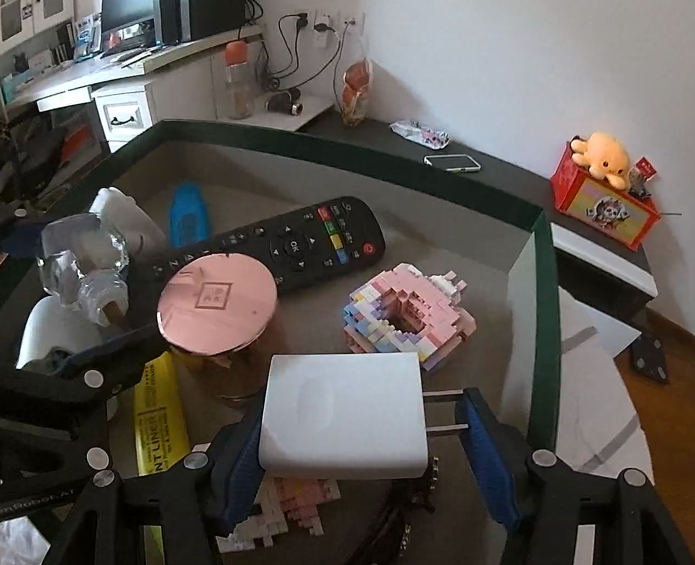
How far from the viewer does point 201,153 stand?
22.3 centimetres

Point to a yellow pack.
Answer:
[156, 420]

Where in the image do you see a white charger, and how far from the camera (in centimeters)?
[343, 417], 9.1 centimeters

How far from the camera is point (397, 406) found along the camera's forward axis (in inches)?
3.64

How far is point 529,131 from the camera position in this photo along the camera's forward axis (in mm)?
882

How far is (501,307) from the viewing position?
18.2cm

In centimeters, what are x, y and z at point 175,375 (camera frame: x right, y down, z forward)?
(-7.9, 4.1, 13.6)

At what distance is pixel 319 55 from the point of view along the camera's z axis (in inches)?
37.37

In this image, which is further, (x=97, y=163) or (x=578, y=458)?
(x=97, y=163)

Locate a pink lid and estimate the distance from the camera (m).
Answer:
[217,306], 0.111 m

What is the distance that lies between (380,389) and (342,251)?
99 mm

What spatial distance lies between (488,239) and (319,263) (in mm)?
102

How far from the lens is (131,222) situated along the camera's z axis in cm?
15.2

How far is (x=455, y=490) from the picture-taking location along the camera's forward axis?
11.6 centimetres

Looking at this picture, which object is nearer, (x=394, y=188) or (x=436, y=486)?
(x=436, y=486)

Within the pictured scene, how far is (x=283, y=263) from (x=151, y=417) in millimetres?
99

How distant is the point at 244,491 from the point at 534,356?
0.117 m

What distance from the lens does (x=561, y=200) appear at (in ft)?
2.658

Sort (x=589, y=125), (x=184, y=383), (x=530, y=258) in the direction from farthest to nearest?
(x=589, y=125) > (x=530, y=258) > (x=184, y=383)

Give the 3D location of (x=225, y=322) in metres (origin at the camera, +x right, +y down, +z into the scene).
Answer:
(-0.041, 0.013, 0.107)
